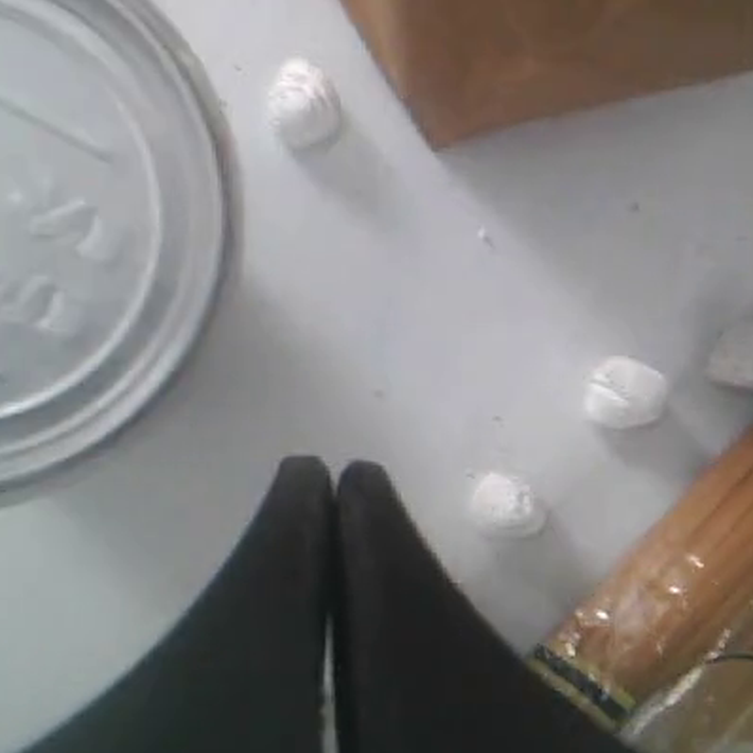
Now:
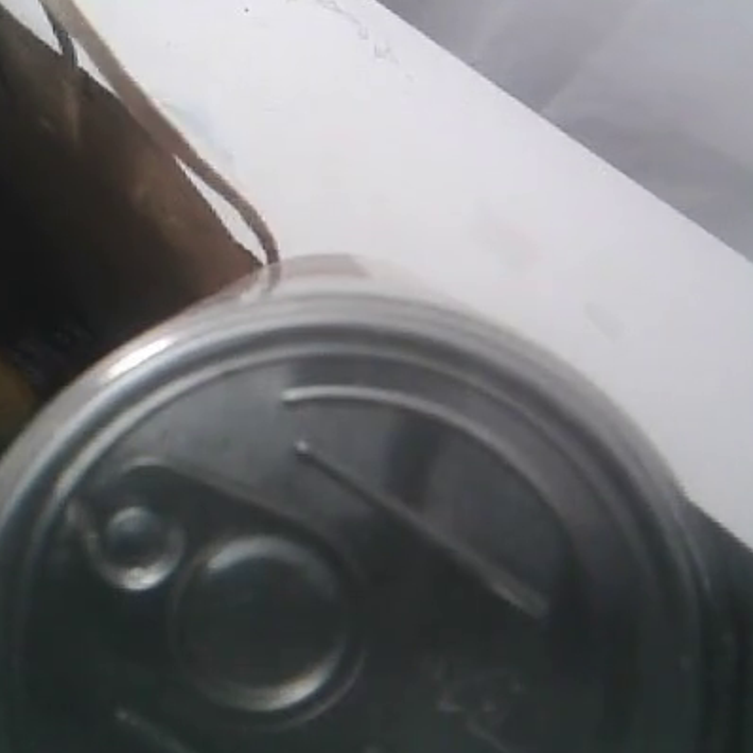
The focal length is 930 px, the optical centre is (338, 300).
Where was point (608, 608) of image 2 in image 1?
moved
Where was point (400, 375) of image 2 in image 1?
moved
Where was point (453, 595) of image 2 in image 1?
moved
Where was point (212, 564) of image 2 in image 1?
moved
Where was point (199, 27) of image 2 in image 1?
out of view
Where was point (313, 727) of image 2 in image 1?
moved
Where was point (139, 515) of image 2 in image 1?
moved
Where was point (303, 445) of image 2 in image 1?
moved
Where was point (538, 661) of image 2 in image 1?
moved
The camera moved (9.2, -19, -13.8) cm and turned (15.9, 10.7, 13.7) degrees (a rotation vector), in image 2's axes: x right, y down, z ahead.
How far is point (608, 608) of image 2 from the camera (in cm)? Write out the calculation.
Same point in image 1: it moved, so can't triangulate
Depth ≈ 8.7 cm
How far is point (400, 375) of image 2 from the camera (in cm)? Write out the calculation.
Same point in image 1: it moved, so can't triangulate
Depth ≈ 8.8 cm
